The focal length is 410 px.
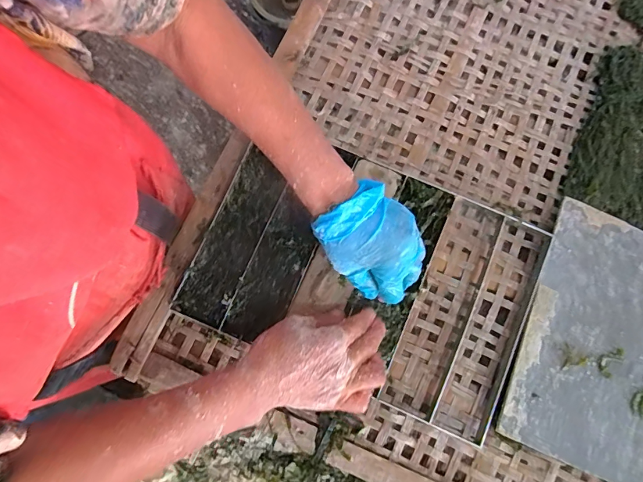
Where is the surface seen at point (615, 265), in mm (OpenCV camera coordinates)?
(336, 28, 464)

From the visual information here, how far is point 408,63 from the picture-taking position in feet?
1.758

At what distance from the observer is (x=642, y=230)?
478mm

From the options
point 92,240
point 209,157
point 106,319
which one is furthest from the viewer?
point 209,157

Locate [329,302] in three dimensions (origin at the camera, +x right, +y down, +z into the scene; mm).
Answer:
(9, 66, 436)

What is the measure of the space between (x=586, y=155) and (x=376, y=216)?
0.328 meters

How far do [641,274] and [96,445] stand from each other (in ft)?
1.858

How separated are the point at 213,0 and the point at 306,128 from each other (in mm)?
118

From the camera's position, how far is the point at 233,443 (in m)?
0.457

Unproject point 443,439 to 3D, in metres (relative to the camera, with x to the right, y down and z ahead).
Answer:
(0.135, 0.219, 0.448)

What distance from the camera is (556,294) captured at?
1.476 feet

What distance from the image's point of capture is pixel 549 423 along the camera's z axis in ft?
1.391

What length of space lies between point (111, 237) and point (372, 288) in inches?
9.64

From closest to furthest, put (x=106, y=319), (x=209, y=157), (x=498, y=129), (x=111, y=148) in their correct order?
1. (x=111, y=148)
2. (x=106, y=319)
3. (x=498, y=129)
4. (x=209, y=157)

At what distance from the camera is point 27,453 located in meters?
0.281

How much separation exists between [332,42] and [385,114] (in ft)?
0.422

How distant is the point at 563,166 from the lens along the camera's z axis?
1.675 feet

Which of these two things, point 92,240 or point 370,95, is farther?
point 370,95

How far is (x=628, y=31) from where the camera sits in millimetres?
553

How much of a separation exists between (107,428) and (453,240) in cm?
38.8

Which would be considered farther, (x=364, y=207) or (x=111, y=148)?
(x=364, y=207)

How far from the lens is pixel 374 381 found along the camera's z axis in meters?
0.382

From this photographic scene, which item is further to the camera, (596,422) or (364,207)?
(596,422)
